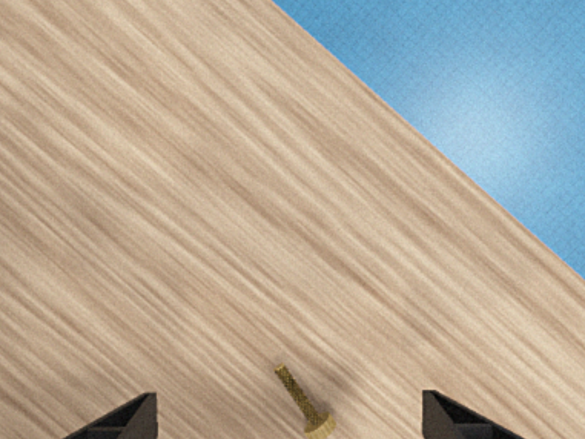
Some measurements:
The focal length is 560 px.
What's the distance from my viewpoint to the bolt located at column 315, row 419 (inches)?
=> The depth is 6.6 inches.
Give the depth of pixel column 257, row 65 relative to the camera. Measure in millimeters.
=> Somewhere near 165 millimeters.
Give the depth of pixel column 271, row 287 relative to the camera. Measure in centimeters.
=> 17.1 centimeters.
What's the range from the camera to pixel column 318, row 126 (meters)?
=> Close to 0.166 meters.
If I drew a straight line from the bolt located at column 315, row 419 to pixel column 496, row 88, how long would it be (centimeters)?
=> Somewhere around 83.0 centimeters.
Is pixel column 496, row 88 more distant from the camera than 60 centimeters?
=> yes
